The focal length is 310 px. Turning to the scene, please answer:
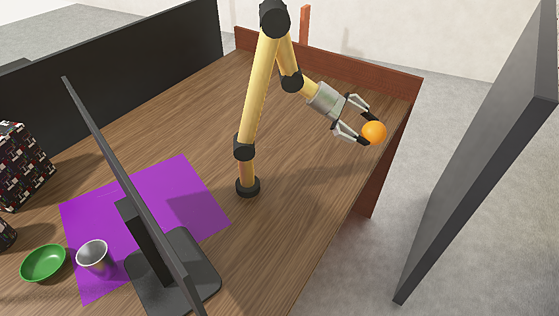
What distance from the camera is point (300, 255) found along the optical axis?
78.5 centimetres

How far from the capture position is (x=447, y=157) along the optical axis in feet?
7.449

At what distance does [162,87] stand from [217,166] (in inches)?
27.13

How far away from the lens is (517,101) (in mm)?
818

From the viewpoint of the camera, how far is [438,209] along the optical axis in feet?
4.506

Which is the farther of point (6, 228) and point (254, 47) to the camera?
point (254, 47)

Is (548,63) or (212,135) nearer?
(548,63)

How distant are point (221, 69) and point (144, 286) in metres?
1.045

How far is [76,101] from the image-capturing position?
53.2 cm

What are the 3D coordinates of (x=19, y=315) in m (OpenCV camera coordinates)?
(-0.574, 0.349, 0.675)

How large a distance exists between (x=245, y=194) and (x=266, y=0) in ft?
1.702

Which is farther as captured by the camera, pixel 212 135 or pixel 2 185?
pixel 212 135

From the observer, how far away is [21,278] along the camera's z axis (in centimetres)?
70.6

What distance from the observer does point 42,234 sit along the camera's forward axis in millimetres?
821

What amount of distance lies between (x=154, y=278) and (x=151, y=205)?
23.4 cm

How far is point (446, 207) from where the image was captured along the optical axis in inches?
45.81

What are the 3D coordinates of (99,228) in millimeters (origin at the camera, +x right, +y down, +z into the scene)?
(-490, 193, 834)
